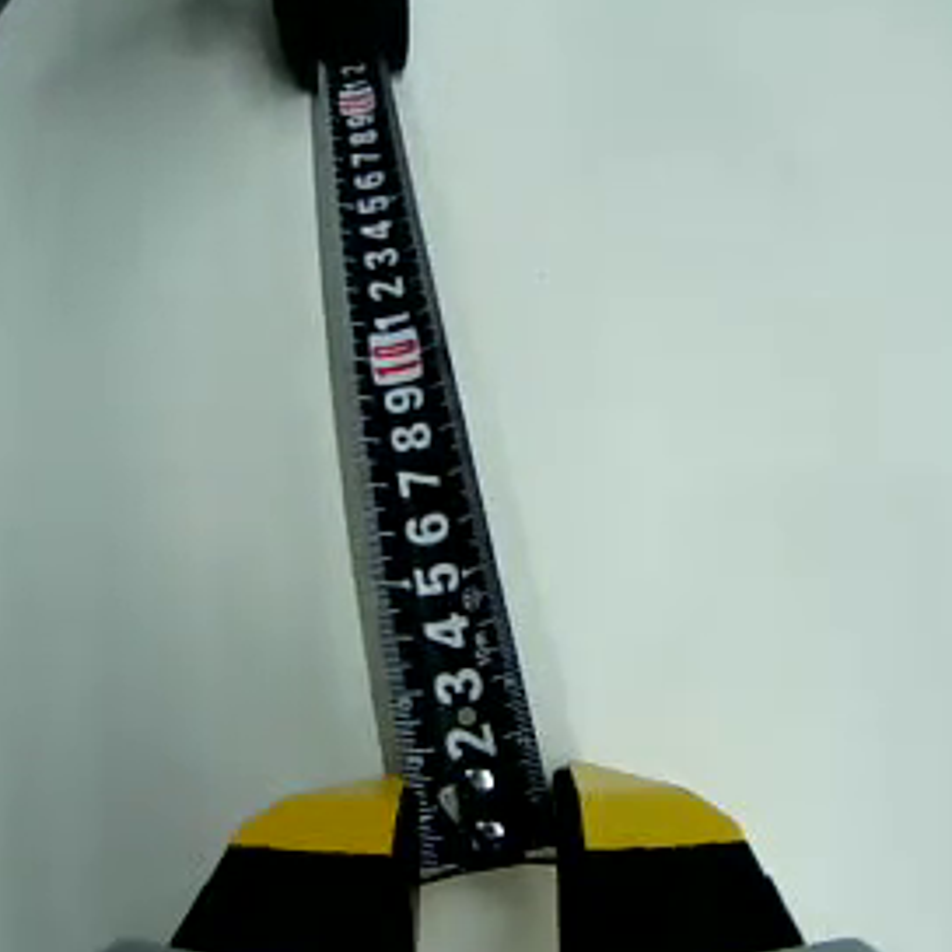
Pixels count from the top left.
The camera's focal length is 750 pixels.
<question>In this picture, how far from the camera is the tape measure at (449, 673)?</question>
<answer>127 mm</answer>
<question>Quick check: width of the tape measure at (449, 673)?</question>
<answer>25 mm</answer>
